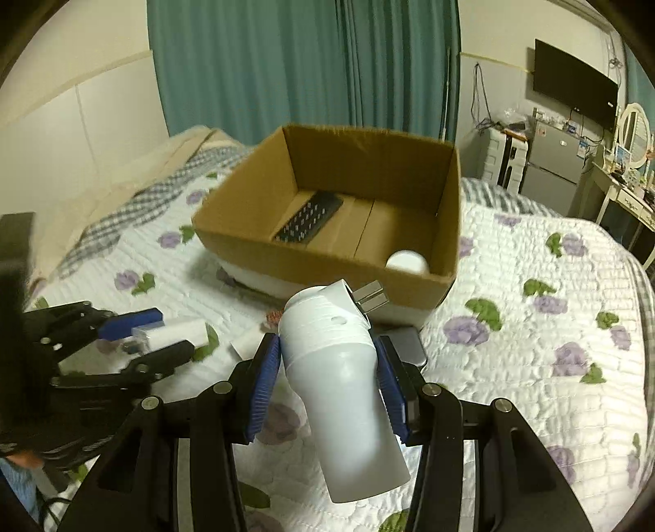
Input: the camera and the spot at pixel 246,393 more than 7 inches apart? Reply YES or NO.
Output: NO
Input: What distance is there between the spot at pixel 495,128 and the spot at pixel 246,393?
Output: 69 inches
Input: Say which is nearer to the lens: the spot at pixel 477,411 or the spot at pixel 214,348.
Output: The spot at pixel 477,411
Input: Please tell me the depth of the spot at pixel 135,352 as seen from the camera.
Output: 5 inches
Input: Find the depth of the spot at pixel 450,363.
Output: 8 inches
